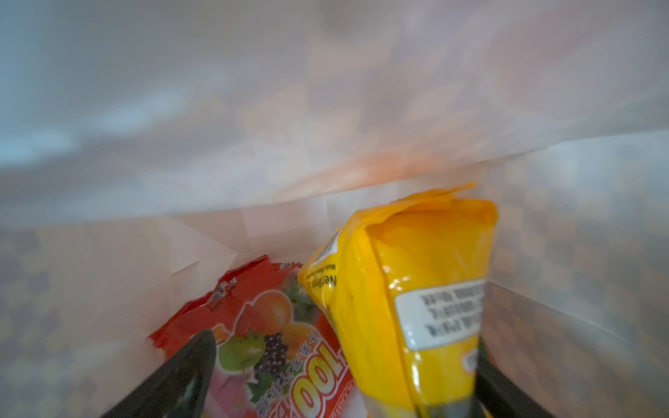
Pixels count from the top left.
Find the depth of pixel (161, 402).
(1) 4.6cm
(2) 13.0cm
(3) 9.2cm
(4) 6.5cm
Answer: (4) 6.5cm
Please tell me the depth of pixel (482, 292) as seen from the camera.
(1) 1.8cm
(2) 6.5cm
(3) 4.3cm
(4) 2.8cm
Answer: (2) 6.5cm
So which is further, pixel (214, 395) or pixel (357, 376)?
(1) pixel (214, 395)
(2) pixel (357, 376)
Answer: (1) pixel (214, 395)
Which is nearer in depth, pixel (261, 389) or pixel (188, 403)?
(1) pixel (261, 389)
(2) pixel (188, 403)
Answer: (2) pixel (188, 403)
